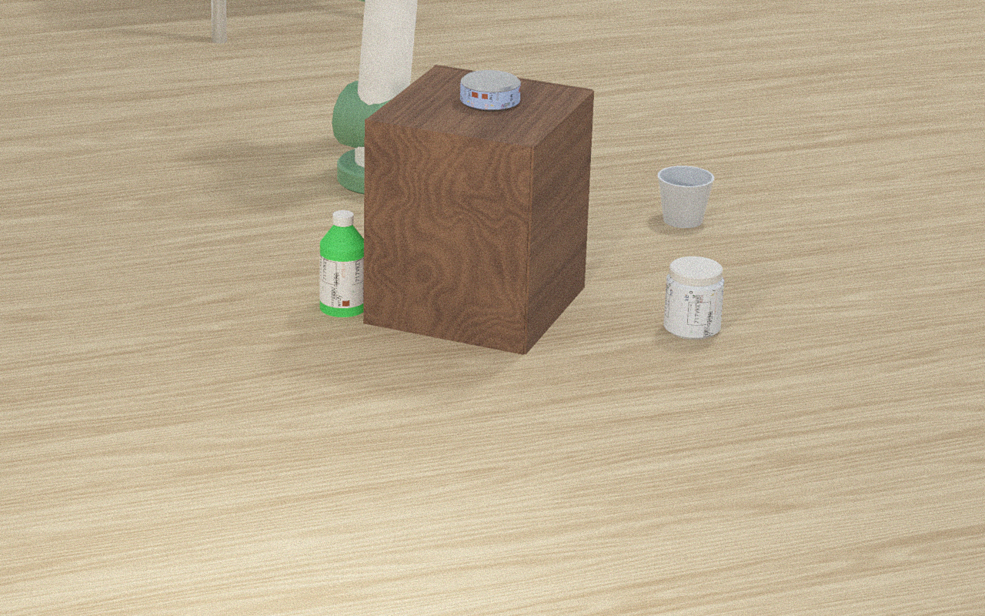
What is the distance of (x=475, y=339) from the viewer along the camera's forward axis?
11.221ft

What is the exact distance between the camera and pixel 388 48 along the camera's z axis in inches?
151.81

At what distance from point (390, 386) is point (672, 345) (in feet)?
1.397

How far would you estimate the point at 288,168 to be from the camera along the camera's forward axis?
4.018m

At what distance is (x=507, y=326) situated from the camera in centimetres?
339.2

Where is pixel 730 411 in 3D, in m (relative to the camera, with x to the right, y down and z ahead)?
(0.322, 0.140, 3.261)

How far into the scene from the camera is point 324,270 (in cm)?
347.8

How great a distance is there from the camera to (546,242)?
3399 mm

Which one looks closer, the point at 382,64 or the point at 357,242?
the point at 357,242

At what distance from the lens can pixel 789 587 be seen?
2.852 meters

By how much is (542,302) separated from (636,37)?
1378mm

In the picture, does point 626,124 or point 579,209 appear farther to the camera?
point 626,124

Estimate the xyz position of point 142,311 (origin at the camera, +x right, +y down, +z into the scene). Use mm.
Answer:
(-508, 5, 3495)

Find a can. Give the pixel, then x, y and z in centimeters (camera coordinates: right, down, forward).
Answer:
[490,91], at (-0.3, -30.4, 337.5)

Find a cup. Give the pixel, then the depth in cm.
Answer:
(684, 195), 379.9 cm

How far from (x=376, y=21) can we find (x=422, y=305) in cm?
62.1

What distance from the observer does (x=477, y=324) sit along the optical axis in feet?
11.185

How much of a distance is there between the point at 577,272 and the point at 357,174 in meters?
0.515

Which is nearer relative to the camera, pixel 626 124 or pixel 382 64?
pixel 382 64
